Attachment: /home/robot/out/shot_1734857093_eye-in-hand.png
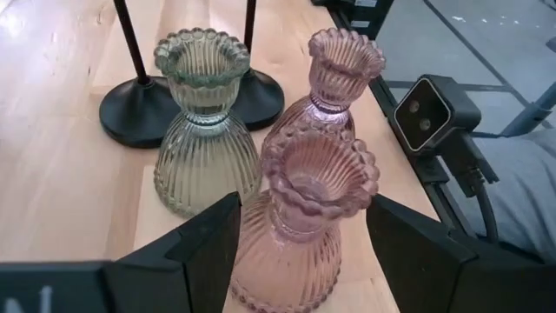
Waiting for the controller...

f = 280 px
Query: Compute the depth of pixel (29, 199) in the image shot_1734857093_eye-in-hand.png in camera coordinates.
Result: Approximately 159mm
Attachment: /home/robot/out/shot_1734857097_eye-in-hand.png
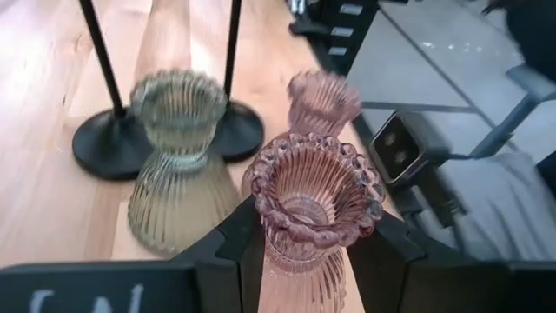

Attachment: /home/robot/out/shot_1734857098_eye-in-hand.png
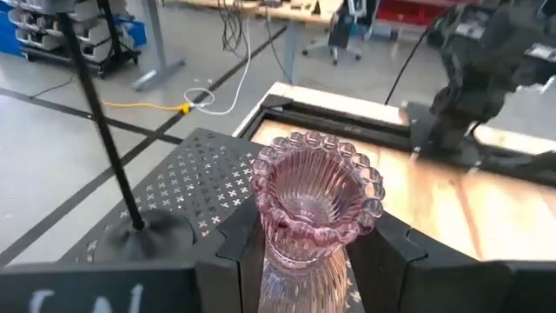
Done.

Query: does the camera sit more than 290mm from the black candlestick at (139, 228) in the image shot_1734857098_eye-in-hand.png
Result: No
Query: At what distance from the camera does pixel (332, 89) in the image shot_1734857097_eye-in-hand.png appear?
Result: Approximately 149mm
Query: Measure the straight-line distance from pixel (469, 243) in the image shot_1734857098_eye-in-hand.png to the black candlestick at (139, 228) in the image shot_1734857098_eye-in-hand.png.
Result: Approximately 433mm
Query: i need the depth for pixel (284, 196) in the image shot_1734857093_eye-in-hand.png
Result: Approximately 89mm
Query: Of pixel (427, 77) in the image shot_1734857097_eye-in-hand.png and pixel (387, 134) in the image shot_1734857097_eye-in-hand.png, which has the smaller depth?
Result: Pixel (387, 134) in the image shot_1734857097_eye-in-hand.png
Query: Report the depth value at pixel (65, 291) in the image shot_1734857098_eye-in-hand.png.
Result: Approximately 35mm
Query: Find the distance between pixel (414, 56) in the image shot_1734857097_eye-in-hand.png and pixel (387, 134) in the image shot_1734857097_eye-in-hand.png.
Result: Approximately 2684mm
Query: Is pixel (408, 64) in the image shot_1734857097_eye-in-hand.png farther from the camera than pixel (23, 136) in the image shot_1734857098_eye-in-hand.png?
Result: Yes
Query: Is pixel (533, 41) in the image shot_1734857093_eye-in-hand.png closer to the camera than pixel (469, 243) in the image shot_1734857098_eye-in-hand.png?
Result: No
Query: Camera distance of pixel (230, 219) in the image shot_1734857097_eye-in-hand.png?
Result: Approximately 82mm
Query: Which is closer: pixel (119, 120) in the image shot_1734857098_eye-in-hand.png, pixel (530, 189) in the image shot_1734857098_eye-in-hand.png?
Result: Pixel (530, 189) in the image shot_1734857098_eye-in-hand.png
